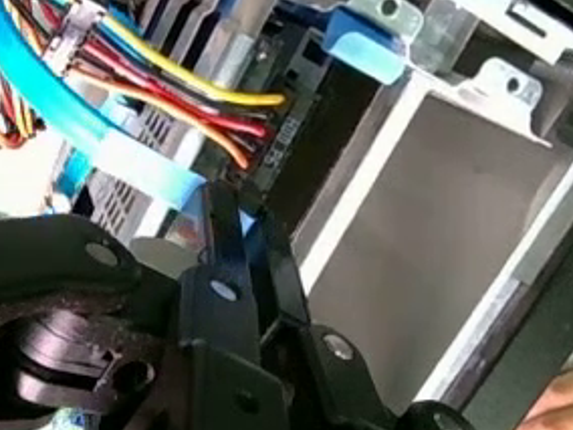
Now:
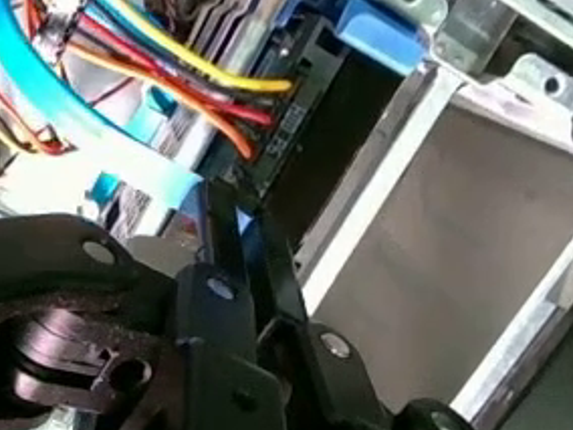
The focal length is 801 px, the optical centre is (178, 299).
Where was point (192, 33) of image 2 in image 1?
[145, 17]
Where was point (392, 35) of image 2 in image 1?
[375, 48]
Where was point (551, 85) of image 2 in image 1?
[513, 84]
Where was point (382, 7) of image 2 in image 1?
[364, 20]
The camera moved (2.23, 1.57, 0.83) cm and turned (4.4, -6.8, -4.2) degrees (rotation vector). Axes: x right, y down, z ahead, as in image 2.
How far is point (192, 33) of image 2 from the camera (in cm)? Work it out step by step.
Match in image 1: (145, 17)
Lens distortion: small
Without the rotation = (145, 17) rotated by (-4.4, 6.8, 4.2) degrees = (258, 85)
Disparity in x = 258 − 192 = 66 px
Pixels from centre = 258 − 178 = 80 px
Depth = (focal length × move right − pixels from centre × move ahead) ÷ disparity = (801 × 2.23 − 80 × 0.83) ÷ 66 = (1786.23 − 66.4) ÷ 66 = 1719.83 ÷ 66 = 26.1 cm
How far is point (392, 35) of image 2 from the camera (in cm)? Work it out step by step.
Match in image 1: (375, 48)
Lens distortion: small
Without the rotation = (375, 48) rotated by (-4.4, 6.8, 4.2) degrees = (490, 125)
Disparity in x = 490 − 392 = 98 px
Pixels from centre = 490 − 178 = 312 px
Depth = (focal length × move right − pixels from centre × move ahead) ÷ disparity = (801 × 2.23 − 312 × 0.83) ÷ 98 = (1786.23 − 258.96) ÷ 98 = 1527.27 ÷ 98 = 15.6 cm
